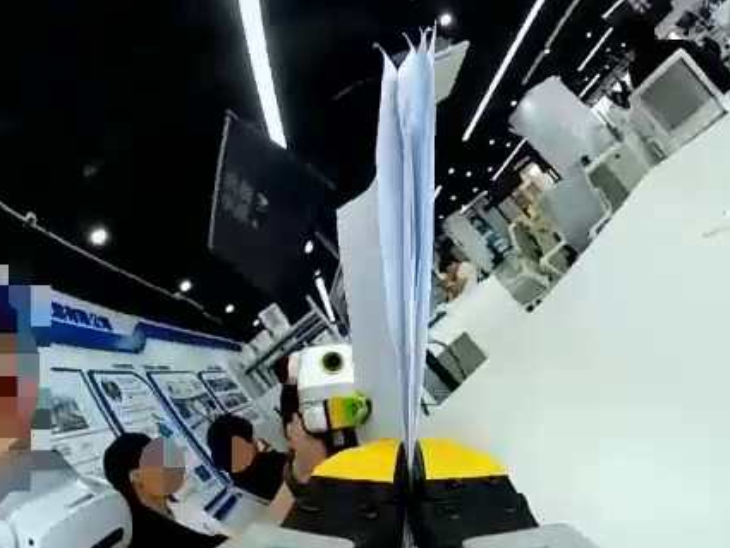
Work out how far point (x=298, y=437) is from the camera's viewpoint.
A. 0.6 m
B. 0.3 m
B.
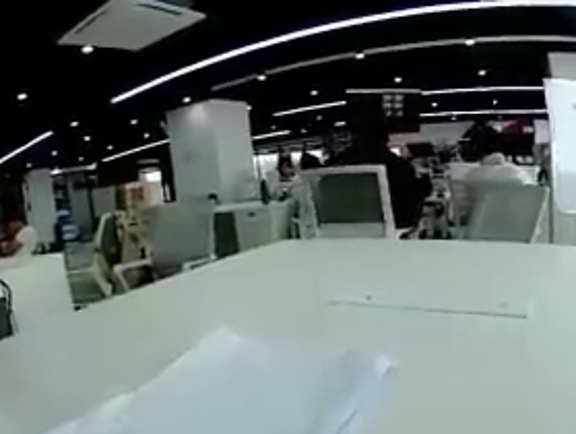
Work out how far point (x=486, y=298) is from the camera's viewpoint.
A. 0.3 m
B. 1.2 m
C. 0.6 m
D. 0.1 m
C.
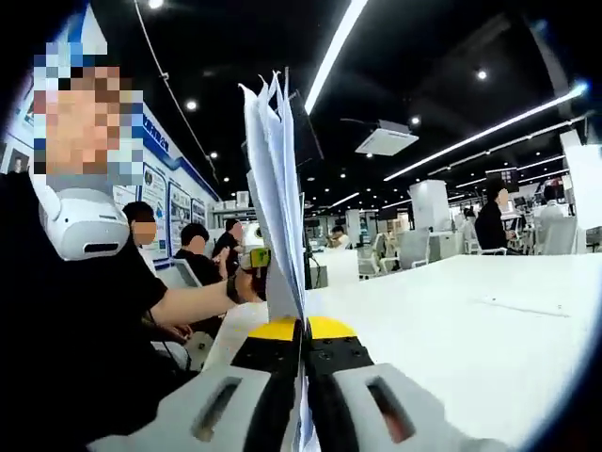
Work out how far point (x=181, y=175) is from the camera's viewpoint.
A. 5.2 m
B. 2.8 m
B.
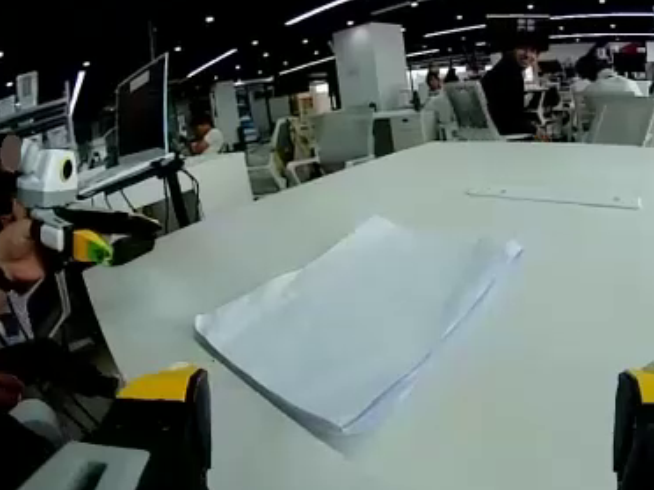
Work out how far point (x=187, y=341) is from the camera's viewpoint.
A. 0.2 m
B. 0.3 m
C. 0.5 m
B.
